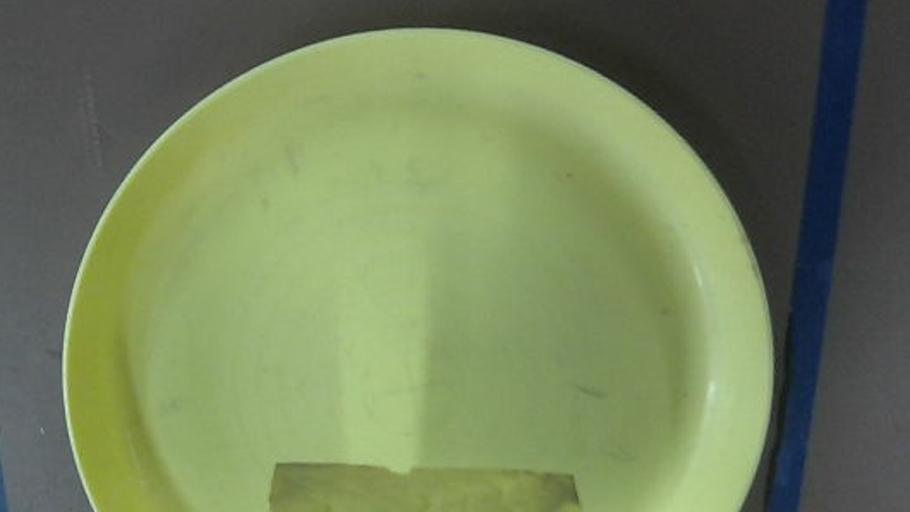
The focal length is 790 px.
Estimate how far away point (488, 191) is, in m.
0.210
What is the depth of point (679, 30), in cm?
20.0
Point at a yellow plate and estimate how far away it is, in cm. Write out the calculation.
Pixel: (419, 244)
Edges: (66, 361), (767, 315)
Apparent size = sqrt((767 - 66)^2 + (361 - 315)^2) = 703 px
Actual size: about 18.4 cm
Depth = focal length * actual size / apparent size = 790 * 18.4 / 703 = 20.7 cm
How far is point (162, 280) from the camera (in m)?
0.217
